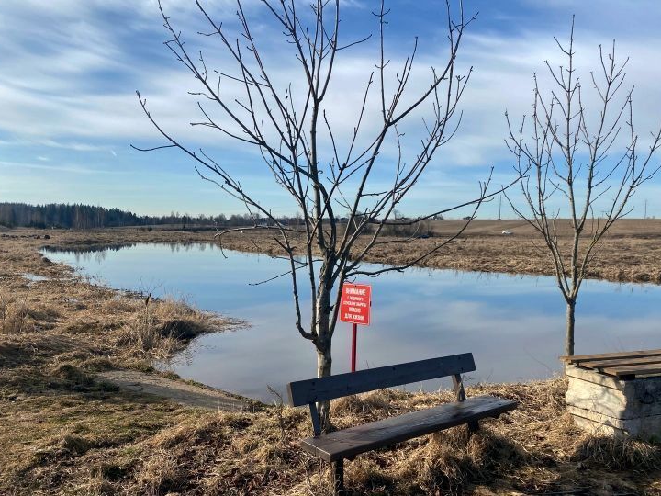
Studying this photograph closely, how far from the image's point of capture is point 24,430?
5.12m

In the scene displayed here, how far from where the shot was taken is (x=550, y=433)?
4.41m

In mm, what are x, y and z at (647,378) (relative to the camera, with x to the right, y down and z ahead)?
(2336, 964, 3984)

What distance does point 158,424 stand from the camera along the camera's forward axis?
215 inches

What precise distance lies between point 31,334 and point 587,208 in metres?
8.94

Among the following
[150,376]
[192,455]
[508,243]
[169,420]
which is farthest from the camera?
[508,243]

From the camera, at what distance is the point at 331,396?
143 inches

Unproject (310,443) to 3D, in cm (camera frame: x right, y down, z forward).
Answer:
(-12, 121, 340)

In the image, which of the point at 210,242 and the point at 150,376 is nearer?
the point at 150,376

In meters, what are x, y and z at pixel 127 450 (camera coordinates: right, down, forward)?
(-1.63, 1.63, 4.41)

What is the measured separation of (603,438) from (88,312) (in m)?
13.7

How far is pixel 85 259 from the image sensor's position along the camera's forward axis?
135 ft

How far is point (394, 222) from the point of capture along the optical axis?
159 inches

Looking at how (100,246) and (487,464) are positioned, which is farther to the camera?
(100,246)

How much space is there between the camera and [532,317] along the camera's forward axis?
1533 centimetres

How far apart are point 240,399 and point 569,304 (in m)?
4.51

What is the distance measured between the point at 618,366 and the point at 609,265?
92.4ft

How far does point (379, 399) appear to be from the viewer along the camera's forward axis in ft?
18.7

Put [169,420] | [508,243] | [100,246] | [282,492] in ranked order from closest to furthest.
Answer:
[282,492]
[169,420]
[508,243]
[100,246]

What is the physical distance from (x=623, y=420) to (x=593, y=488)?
677 millimetres

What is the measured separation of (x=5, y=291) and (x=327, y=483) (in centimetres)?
1431

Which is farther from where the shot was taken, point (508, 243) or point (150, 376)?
point (508, 243)

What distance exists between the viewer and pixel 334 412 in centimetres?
537
